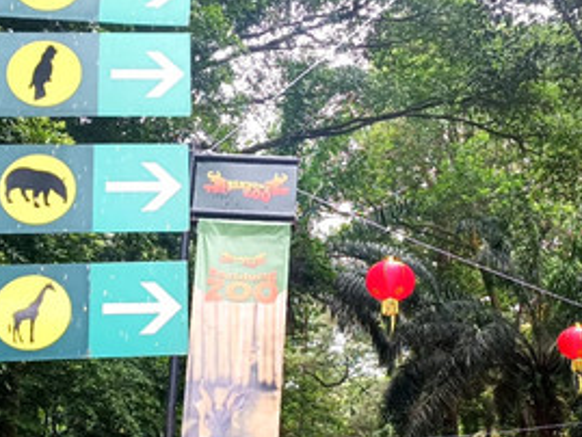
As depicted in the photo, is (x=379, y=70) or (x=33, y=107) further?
(x=379, y=70)

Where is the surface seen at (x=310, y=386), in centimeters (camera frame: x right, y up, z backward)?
(49, -414, -2074)

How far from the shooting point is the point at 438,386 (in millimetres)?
21488

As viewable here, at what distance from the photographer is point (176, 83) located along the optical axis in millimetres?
3096

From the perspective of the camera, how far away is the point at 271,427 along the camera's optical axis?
4075mm

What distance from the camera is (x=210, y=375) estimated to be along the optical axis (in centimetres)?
416

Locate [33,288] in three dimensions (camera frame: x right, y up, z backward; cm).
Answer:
(-80, -23, -275)

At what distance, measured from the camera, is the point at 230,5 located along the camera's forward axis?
32.4 ft

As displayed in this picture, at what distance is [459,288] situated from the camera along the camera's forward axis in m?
23.5

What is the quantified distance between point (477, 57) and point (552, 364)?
1168 cm

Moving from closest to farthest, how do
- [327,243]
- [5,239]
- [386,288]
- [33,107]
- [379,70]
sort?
[33,107]
[5,239]
[386,288]
[379,70]
[327,243]

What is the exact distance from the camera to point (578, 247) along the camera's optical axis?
711 inches

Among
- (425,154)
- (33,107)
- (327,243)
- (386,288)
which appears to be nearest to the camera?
(33,107)

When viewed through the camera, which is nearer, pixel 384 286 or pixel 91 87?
pixel 91 87

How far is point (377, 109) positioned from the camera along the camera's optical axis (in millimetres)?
12014

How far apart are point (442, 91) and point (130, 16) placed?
30.9 feet

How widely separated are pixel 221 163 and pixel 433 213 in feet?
51.4

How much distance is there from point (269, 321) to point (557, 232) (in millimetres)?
17331

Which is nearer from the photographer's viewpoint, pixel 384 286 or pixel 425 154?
pixel 384 286

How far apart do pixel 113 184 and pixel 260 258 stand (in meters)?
1.53

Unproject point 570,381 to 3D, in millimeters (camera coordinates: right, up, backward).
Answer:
(7286, -4241, -21349)

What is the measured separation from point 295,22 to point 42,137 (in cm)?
491

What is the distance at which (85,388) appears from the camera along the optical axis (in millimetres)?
10804
